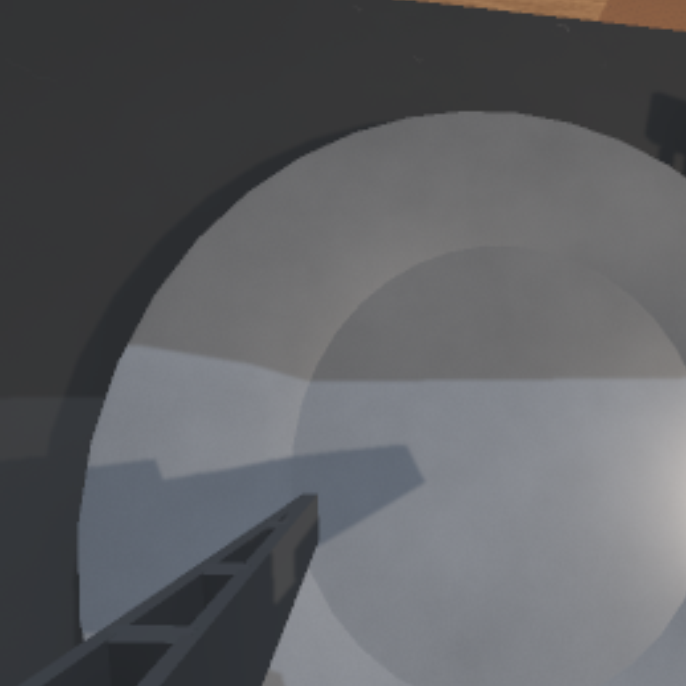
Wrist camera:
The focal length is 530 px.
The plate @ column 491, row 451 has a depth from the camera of 19cm.
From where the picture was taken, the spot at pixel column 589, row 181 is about 19cm away.
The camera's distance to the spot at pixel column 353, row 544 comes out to 19cm.
